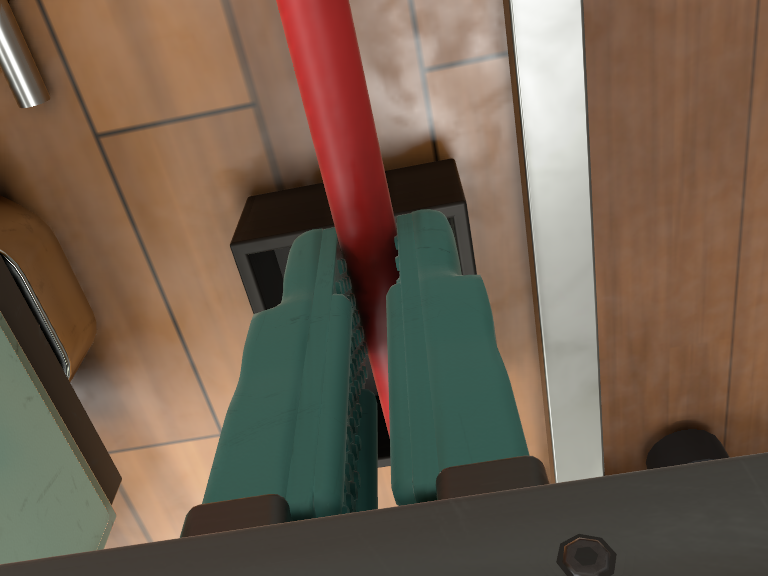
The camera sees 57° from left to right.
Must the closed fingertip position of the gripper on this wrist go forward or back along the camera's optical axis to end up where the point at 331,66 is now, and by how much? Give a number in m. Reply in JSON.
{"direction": "back", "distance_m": 0.034}

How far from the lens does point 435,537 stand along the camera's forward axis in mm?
63

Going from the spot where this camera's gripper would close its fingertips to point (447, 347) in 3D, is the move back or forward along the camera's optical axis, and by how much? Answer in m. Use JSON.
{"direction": "back", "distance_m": 0.051}

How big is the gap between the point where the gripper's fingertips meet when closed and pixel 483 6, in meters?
0.246

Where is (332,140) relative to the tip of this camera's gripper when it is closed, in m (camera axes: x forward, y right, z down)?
(-0.027, -0.008, -0.024)

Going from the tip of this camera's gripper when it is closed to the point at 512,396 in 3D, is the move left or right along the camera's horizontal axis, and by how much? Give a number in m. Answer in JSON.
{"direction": "right", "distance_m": 0.018}

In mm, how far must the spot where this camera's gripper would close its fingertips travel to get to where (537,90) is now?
234

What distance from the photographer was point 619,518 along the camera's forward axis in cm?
6.1

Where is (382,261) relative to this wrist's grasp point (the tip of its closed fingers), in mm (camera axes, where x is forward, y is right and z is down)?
(-14, 0, -3)

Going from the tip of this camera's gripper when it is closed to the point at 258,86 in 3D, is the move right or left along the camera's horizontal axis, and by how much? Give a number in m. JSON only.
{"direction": "left", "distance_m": 0.065}

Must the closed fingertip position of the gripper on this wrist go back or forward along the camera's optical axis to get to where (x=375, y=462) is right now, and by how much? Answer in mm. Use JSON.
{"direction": "back", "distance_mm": 33}

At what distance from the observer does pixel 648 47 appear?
1159mm

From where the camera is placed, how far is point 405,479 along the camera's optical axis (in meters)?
0.084

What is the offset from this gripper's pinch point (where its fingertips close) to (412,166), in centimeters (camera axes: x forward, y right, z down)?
(23.7, 1.7, -6.5)

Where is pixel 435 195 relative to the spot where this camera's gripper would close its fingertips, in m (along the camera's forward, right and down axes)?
(0.199, 0.027, -0.044)

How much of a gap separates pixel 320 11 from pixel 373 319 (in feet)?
0.200

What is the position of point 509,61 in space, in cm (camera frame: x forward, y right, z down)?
(36.2, 6.5, -11.7)

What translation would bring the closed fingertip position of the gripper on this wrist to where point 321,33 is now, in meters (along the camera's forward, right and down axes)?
(-0.037, -0.010, -0.040)
